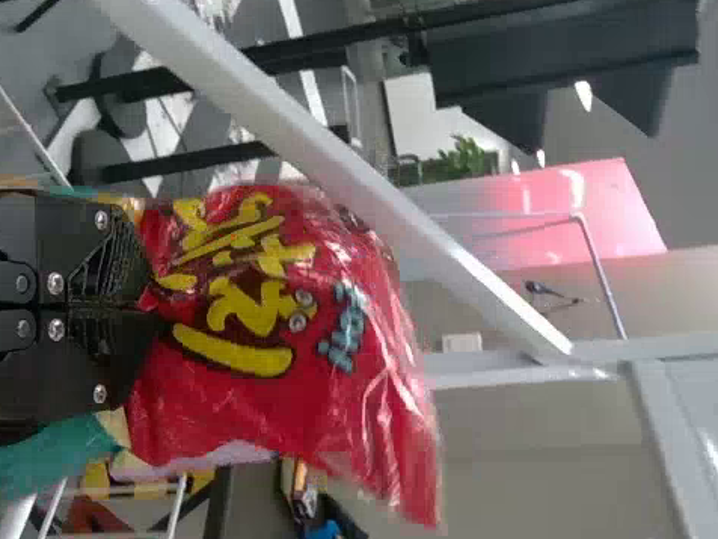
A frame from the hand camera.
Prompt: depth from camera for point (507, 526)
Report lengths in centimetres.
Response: 180.6 cm, roughly.

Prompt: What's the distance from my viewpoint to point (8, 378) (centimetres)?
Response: 11.7 cm or so.

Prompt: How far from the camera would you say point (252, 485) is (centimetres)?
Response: Roughly 112.1 cm from the viewpoint.

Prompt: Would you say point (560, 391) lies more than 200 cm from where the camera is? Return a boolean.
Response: false

